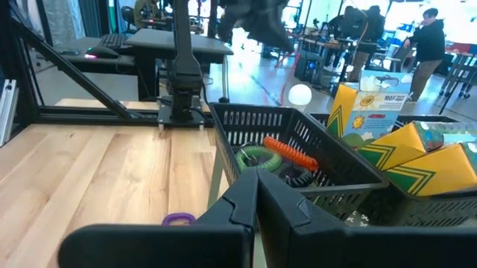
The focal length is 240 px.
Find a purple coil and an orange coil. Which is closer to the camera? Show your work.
Purple coil: pixel (177, 216), depth ~ 38.1 cm
Orange coil: pixel (288, 152), depth ~ 23.4 cm
Comparison: 23.4 < 38.1
Closer: orange coil
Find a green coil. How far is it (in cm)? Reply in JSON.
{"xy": [254, 151], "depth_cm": 24.9}
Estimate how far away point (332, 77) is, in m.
4.409
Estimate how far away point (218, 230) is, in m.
0.035
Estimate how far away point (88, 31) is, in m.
4.403
